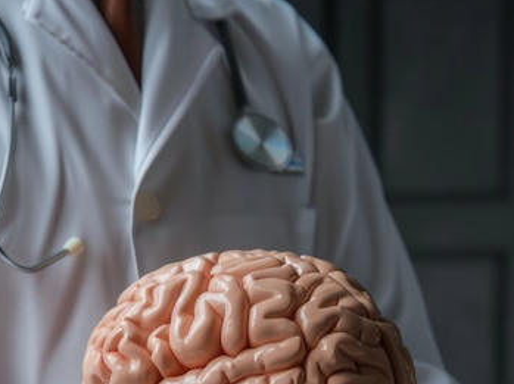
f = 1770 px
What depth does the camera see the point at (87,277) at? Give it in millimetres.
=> The camera is 1087 mm from the point at (87,277).
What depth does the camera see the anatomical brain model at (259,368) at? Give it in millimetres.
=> The camera is 948 mm from the anatomical brain model at (259,368).
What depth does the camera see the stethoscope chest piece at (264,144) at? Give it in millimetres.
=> The camera is 1162 mm from the stethoscope chest piece at (264,144).
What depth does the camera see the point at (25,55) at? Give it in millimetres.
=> The camera is 1103 mm from the point at (25,55).
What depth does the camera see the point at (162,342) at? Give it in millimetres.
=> The camera is 965 mm from the point at (162,342).
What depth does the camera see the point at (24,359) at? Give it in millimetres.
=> The camera is 1077 mm from the point at (24,359).
